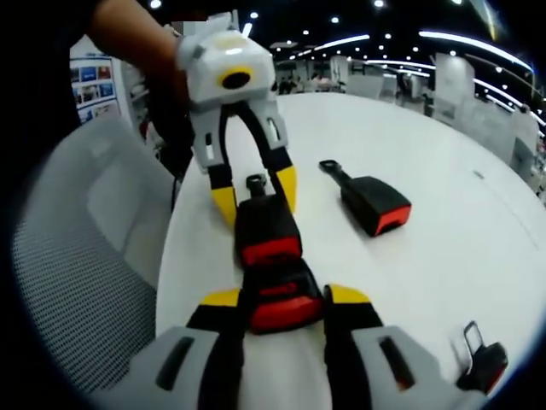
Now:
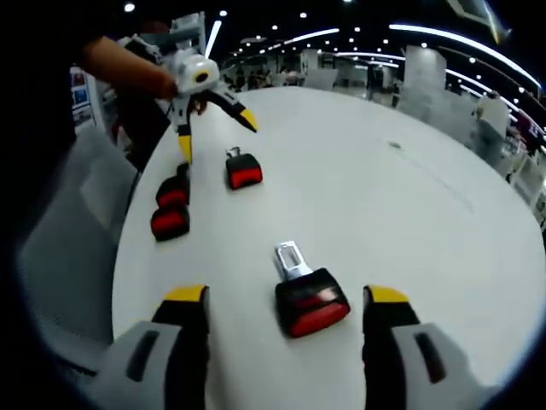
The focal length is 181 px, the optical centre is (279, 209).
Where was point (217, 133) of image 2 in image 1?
hidden
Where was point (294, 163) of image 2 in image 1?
[420, 195]
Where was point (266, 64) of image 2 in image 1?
[296, 70]
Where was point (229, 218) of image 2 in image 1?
[390, 293]
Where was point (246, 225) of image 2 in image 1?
[416, 304]
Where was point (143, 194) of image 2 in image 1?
[190, 222]
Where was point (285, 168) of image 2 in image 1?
[415, 203]
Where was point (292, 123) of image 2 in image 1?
[374, 134]
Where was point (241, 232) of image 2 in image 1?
[414, 317]
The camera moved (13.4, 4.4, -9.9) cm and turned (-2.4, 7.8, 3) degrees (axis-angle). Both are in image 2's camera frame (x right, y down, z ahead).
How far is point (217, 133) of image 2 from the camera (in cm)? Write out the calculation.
In image 1: hidden, so can't triangulate
Estimated depth ~ 48.5 cm
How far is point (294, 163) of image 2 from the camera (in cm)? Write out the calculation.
In image 1: (420, 195)
Lens distortion: too large to triangulate
Estimated depth ~ 31.0 cm
